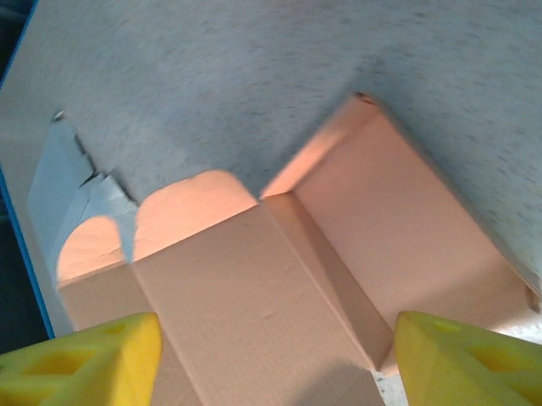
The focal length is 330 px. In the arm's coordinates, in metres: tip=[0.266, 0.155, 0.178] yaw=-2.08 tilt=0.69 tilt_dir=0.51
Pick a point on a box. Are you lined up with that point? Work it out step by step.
Box: pixel (277, 295)
Going straight down, the gripper lands at: (416, 230)
Offset right in the picture ≈ -0.072 m
Offset up in the picture ≈ -0.040 m
Picture right, in the arm's axes = (cos(yaw), sin(yaw)) = (cos(-2.08), sin(-2.08)) = (-0.487, -0.873)
Picture up, in the arm's axes = (-sin(yaw), cos(yaw)) = (0.873, -0.487)
Move = offset right · picture right + offset up · picture up = -0.072 · (-0.487, -0.873) + (-0.040) · (0.873, -0.487) = (0.000, 0.082) m
Goal = tip + move = (0.266, 0.155) + (0.000, 0.082) = (0.266, 0.237) m
Distance to move = √(0.000² + 0.082²) = 0.082 m
Lined up (within 0.02 m)? 0.082 ≥ 0.02, so no
